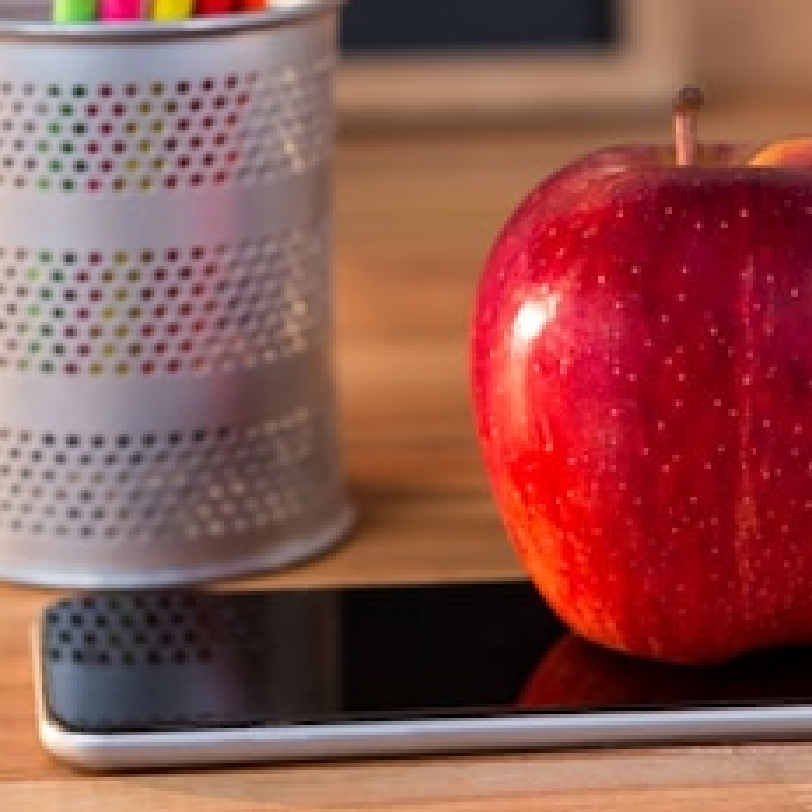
**Question:** Of the spot at pixel x=411, y=253 and the smartphone located at x=414, y=680, which is a longer way from the camera? Answer in JSON.
**Answer:** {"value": "spot at pixel x=411, y=253"}

**Question:** Determine whether the perforated metal cup located at x=120, y=285 is located at a distance greater than 400 millimeters from the camera. Answer in JSON.
**Answer:** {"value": true}

**Question:** Guess how far the red apple located at x=719, y=390 is from the lens. Use mm. Answer in JSON.
**Answer:** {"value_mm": 711}

**Question:** What's the camera depth reading for the spot at pixel x=554, y=530 (mm)? Answer in JSON.
**Answer:** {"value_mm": 727}

**Question:** Say how far the smartphone located at x=414, y=680 is from the red apple located at x=719, y=390. Use mm. Answer in JSON.
**Answer:** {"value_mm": 67}

**Question:** How far is the spot at pixel x=726, y=274 from where the picture was taken (mm)? Answer in JSON.
**Answer:** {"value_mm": 714}

**Question:** Give me the depth of the spot at pixel x=166, y=456. Use mm. Answer in JSON.
**Answer:** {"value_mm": 791}

